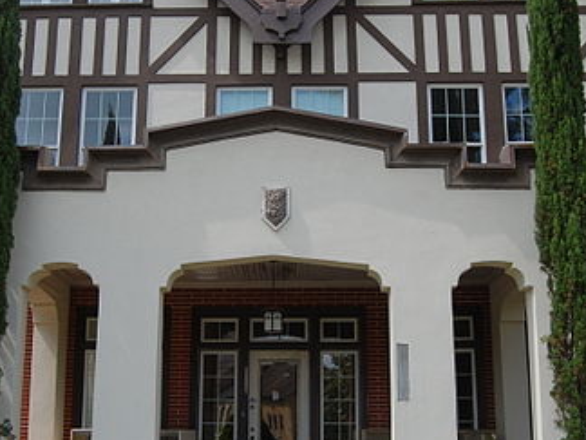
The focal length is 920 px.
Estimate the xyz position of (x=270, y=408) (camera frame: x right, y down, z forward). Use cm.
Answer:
(-37, 306, 1489)

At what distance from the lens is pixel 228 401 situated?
14.9 meters

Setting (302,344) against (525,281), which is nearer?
(525,281)

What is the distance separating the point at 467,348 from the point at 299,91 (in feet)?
16.4

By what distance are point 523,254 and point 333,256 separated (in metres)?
2.33

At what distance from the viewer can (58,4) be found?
15044 mm

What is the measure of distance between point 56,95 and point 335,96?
451 centimetres

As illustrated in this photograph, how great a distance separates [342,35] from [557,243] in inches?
221

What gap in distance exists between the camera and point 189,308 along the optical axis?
15.1 meters

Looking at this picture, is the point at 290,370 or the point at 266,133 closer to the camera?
the point at 266,133

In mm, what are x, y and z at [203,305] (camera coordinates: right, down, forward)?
(-1482, 1404, 15109)

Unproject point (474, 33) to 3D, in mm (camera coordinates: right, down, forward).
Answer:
(2942, -3021, 15025)

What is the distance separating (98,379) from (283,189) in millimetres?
3225

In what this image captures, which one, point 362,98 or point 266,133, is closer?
point 266,133

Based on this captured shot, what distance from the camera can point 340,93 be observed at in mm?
14696

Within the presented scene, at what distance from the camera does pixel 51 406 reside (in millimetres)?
14301

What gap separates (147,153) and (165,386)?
4891 mm

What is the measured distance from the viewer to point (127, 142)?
14513 millimetres

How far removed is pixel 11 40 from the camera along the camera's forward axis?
468 inches

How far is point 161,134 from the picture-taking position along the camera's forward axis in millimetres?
11529

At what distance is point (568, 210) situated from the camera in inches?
432
